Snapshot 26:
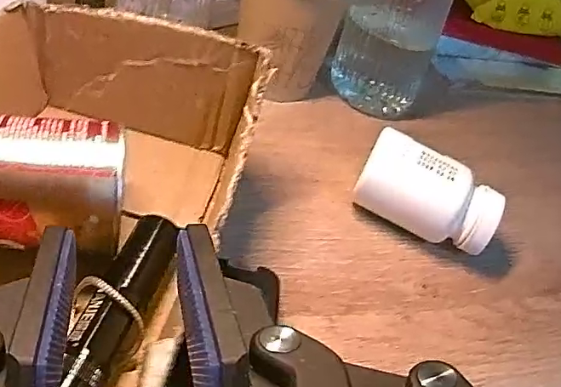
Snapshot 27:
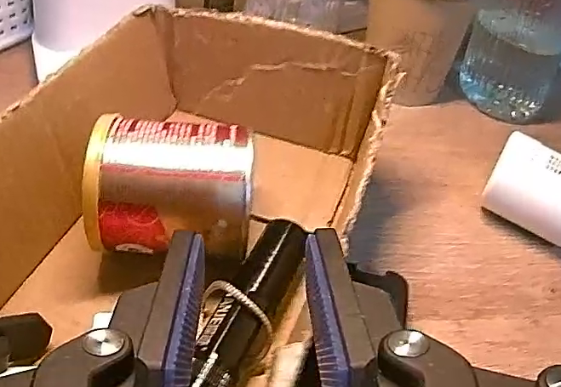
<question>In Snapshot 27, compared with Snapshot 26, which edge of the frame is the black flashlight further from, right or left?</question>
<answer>left</answer>
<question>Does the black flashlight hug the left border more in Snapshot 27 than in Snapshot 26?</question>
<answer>no</answer>
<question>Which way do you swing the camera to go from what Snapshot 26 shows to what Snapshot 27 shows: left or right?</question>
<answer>left</answer>
